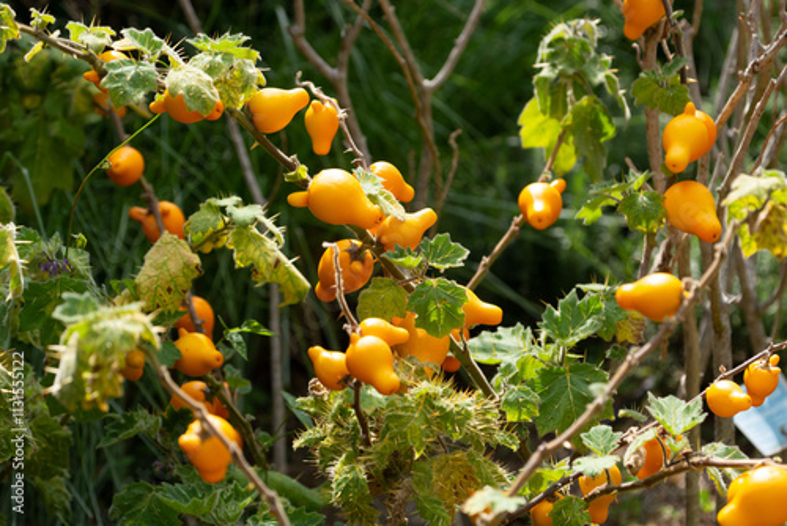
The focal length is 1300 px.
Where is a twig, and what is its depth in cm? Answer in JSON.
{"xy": [622, 370], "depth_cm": 75.0}
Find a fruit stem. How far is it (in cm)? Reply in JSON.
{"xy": [265, 142], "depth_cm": 91.5}
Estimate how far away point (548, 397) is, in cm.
92.4
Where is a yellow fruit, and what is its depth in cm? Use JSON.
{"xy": [337, 200], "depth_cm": 86.9}
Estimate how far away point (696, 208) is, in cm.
88.2
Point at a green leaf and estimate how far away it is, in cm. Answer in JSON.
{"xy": [591, 133], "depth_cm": 101.5}
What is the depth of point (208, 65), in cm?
88.5
